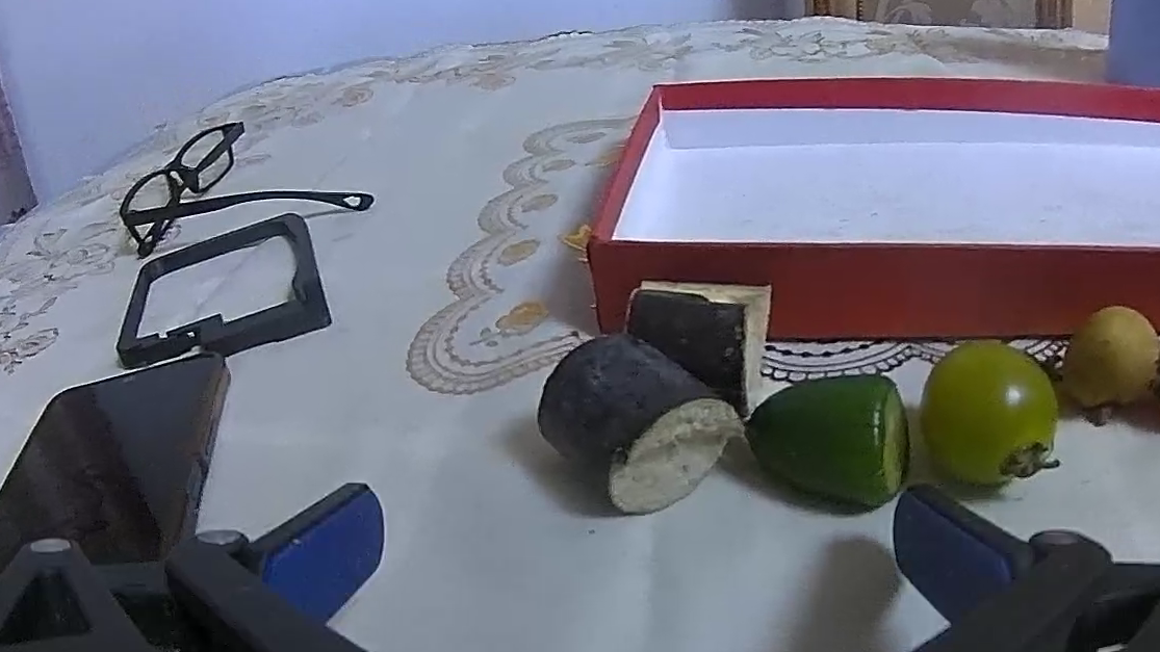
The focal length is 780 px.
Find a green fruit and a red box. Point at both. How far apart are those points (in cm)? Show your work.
Green fruit: at (831, 435), depth ≈ 16.7 cm
Red box: at (890, 205), depth ≈ 31.6 cm
Offset in the image plane ≈ 9.5 cm
Depth offset = 31.6 - 16.7 = 14.9 cm
Distance = √(offset in the image plane² + depth offset²) = √(9.5² + 14.9²) = 17.7 cm
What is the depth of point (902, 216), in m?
0.304
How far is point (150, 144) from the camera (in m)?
0.591
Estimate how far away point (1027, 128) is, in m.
0.363
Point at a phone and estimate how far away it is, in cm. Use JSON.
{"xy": [116, 459], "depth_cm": 19.5}
